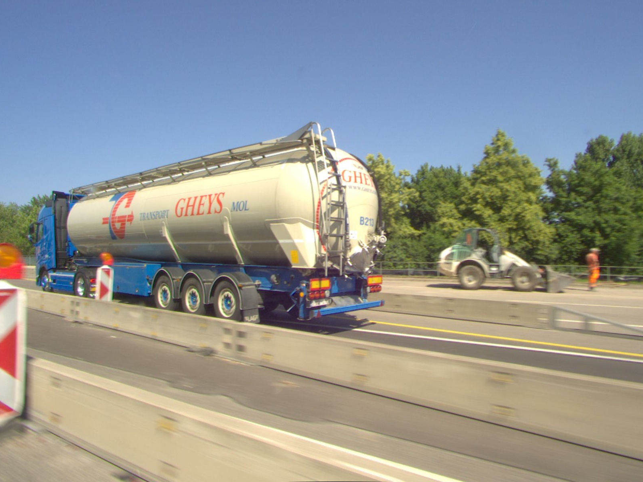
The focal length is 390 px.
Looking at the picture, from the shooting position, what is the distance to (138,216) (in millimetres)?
11161

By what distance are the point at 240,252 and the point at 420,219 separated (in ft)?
99.1

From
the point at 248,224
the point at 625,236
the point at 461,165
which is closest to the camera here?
the point at 248,224

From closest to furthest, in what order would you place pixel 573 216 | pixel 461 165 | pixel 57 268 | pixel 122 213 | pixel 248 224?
1. pixel 248 224
2. pixel 122 213
3. pixel 57 268
4. pixel 573 216
5. pixel 461 165

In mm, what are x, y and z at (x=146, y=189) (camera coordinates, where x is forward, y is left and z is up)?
(11319, 4900, 1377)

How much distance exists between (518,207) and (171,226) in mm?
24183

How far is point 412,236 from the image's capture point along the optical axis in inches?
1175

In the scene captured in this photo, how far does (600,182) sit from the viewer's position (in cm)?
2785

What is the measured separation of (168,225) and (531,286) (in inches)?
546

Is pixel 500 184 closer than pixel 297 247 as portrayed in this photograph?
No

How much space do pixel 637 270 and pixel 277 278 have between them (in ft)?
84.1

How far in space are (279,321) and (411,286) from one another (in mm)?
10820

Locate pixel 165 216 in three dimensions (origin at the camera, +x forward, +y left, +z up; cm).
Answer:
(1023, 397, 60)

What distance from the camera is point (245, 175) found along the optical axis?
27.8 ft

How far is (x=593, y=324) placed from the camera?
878 centimetres

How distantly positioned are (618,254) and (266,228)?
25602 mm

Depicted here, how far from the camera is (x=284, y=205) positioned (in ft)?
24.5

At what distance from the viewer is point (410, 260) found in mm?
28259

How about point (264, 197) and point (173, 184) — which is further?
point (173, 184)

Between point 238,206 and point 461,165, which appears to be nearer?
point 238,206

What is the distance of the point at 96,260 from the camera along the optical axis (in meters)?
14.4

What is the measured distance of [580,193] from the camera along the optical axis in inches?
1090

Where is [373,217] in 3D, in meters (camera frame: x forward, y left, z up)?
(7.18, -0.95, 0.40)
